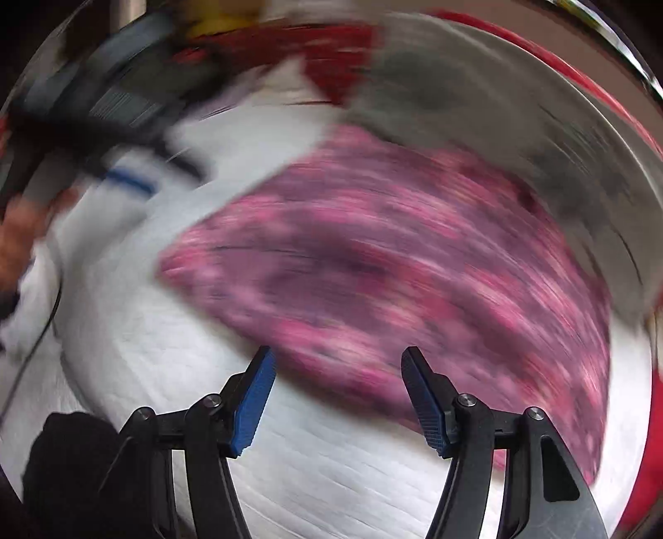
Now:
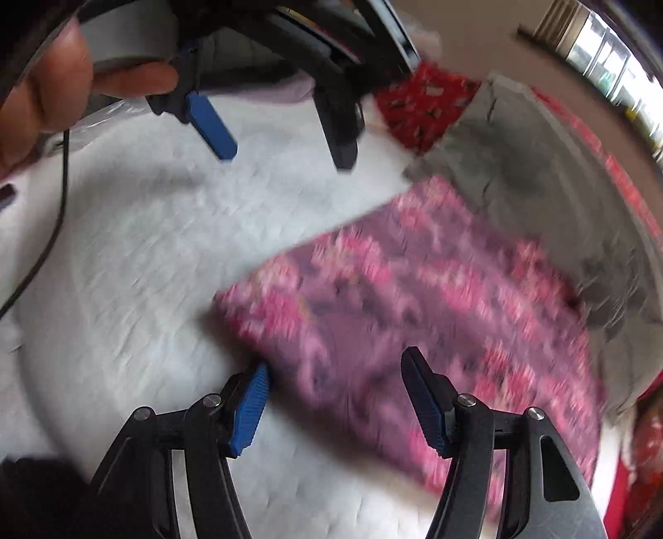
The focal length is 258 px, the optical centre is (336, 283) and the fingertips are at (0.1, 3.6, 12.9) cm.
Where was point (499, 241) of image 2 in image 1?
[422, 160]
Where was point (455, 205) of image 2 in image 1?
[367, 142]
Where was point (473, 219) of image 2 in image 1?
[390, 148]
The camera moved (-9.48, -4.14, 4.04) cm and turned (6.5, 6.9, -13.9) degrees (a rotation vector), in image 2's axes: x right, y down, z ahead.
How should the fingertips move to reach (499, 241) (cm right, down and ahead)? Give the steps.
In image 1: (422, 160)
Lens distortion: too large to triangulate
Estimated depth ≈ 25.8 cm
Right of the camera ≈ 19.4 cm
Down from the camera ≈ -5.0 cm
From the fingertips = (right, down, depth) − fingertips = (19.4, -5.0, 25.8) − (0.1, 3.6, 12.9) = (19.3, -8.6, 12.9) cm
Is that point where the fingertips would close? no
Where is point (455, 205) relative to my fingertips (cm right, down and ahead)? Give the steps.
In image 1: (367, 142)
Lens distortion: large, but it mostly cancels out here
Without the rotation = (367, 142) rotated by (-6.5, -6.9, 13.9) degrees = (363, 186)
Shift in x = 363 − 455 = -92 px
Pixels from centre = 363 − 336 = 27 px
Depth = (focal length × move right − pixels from centre × move ahead) / shift = (258 × (-9.48) − 27 × 4.04) / (-92) = (-2445.84 − 109.08) / (-92) = -2554.92 / (-92) = 27.8 cm
Right of the camera ≈ 14.5 cm
Down from the camera ≈ -9.4 cm
From the fingertips = (right, down, depth) − fingertips = (14.5, -9.4, 27.8) − (0.1, 3.6, 12.9) = (14.4, -13.0, 14.9) cm
Is that point where the fingertips would close? no
